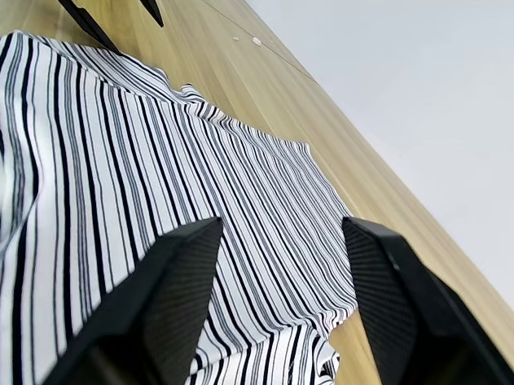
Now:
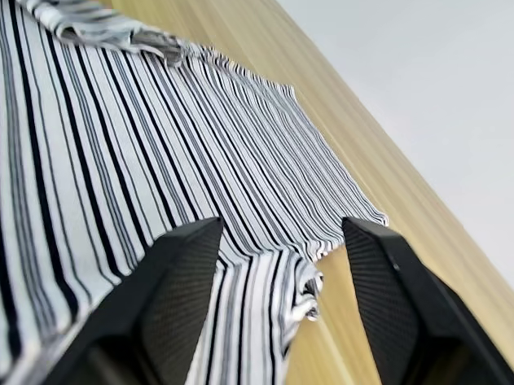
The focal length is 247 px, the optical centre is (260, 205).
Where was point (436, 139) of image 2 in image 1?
[445, 186]
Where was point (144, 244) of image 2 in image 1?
hidden
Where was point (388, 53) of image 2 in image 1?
[392, 106]
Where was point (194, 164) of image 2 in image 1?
hidden
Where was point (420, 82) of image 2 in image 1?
[425, 133]
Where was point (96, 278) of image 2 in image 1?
hidden
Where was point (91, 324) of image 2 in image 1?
on the gripper
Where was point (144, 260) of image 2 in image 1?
on the gripper
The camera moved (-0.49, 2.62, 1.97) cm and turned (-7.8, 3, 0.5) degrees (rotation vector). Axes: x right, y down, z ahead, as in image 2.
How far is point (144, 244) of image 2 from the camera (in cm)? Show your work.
Same point in image 1: hidden, so can't triangulate
Depth by eye ≈ 16.0 cm
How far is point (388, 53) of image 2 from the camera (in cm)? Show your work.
Same point in image 1: (392, 106)
Lens distortion: small
With the camera's turn undone = (392, 106) rotated by (7.8, -3, -0.5) degrees = (383, 67)
Disparity in y = 67 - 53 = 14 px
Pixels from centre = 67 - 205 = -138 px
Depth = (focal length × move down - pixels from centre × move ahead) / disparity = (247 × 2.62 - (-138) × 1.97) / 14 = (647.14 - (-271.86)) / 14 = 919 / 14 = 65.6 cm
